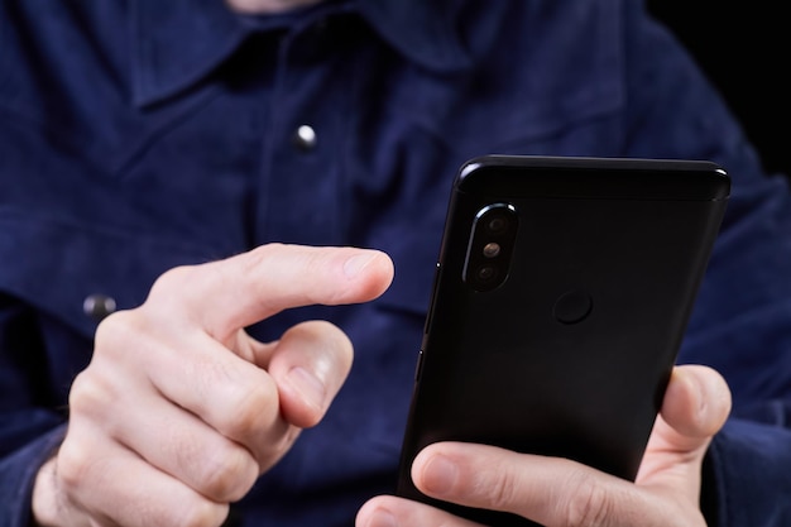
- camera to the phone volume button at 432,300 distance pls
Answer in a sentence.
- The estimated depth of the phone volume button at 432,300 from the camera is 14.3 inches.
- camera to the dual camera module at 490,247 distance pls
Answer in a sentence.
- The estimated depth of the dual camera module at 490,247 from the camera is 14.0 inches.
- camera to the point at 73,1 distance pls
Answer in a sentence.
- The estimated depth of the point at 73,1 from the camera is 20.9 inches.
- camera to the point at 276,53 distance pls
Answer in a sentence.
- The estimated depth of the point at 276,53 from the camera is 21.0 inches.
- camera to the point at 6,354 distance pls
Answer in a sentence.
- The estimated depth of the point at 6,354 from the camera is 20.3 inches.
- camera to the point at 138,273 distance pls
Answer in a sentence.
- The estimated depth of the point at 138,273 from the camera is 20.7 inches.
